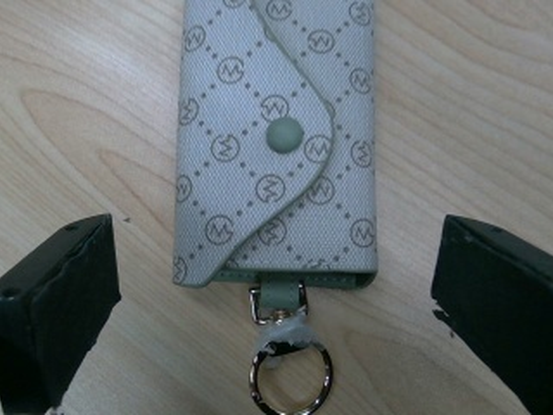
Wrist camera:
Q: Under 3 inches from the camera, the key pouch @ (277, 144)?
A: No.
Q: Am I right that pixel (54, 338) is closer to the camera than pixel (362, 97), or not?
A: Yes.
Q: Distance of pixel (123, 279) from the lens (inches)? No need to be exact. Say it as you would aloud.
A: Five inches.
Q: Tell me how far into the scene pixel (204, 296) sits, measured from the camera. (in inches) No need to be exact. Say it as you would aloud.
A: Five inches.
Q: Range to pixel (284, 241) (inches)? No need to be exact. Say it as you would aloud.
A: Four inches.
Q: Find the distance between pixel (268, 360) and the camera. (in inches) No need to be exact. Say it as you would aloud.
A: Five inches.
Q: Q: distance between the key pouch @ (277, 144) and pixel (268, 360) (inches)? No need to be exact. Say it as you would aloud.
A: Three inches.
